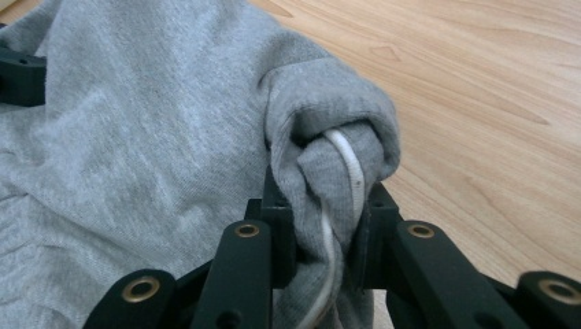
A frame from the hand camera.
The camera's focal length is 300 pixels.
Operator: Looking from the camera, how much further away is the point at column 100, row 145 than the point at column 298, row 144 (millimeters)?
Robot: 26 millimetres
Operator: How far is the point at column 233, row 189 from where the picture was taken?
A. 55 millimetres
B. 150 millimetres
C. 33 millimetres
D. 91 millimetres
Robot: D
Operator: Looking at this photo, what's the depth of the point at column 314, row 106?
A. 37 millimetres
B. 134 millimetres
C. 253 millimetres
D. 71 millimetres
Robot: D
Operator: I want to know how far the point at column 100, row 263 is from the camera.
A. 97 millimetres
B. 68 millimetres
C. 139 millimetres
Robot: A
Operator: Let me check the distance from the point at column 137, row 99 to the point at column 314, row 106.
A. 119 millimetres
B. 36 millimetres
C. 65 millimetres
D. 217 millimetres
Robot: C
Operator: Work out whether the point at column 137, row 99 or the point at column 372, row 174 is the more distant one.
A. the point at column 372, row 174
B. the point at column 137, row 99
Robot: B
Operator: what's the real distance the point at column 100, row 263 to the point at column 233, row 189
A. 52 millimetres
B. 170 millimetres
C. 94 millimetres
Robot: A
